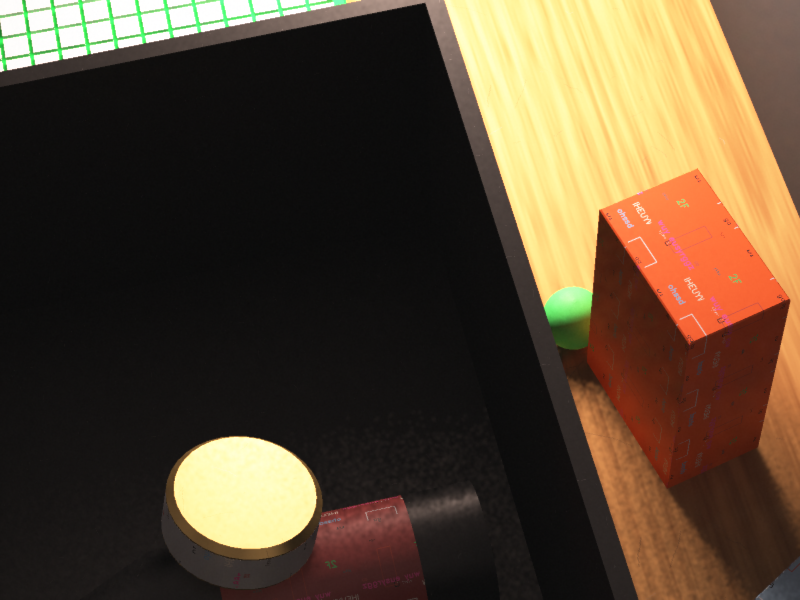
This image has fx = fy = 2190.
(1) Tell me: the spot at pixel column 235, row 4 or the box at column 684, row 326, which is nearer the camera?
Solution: The box at column 684, row 326
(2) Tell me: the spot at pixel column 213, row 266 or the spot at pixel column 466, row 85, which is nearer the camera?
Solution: The spot at pixel column 466, row 85
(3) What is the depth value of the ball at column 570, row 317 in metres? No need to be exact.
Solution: Roughly 1.3 metres
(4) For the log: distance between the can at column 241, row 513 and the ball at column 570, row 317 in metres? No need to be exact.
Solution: Roughly 0.3 metres
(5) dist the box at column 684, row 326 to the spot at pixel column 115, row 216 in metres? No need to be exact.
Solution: Roughly 0.4 metres
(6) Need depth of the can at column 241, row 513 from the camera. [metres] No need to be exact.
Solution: Roughly 1.2 metres
